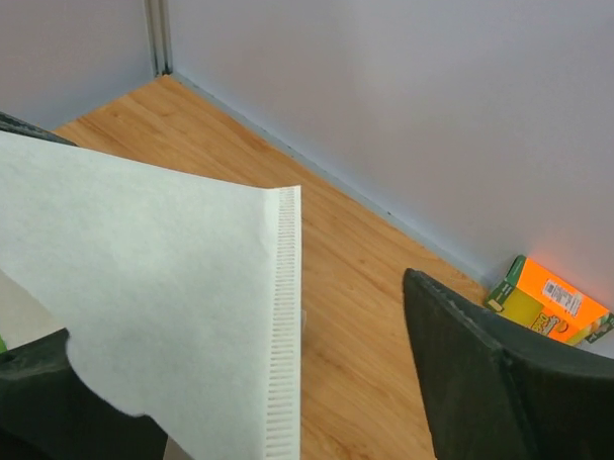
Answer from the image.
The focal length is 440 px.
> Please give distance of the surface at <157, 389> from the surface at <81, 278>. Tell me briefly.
30mm
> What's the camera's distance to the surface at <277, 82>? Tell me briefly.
748mm.
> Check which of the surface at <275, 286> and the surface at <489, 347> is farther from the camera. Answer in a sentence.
The surface at <275, 286> sits farther back.
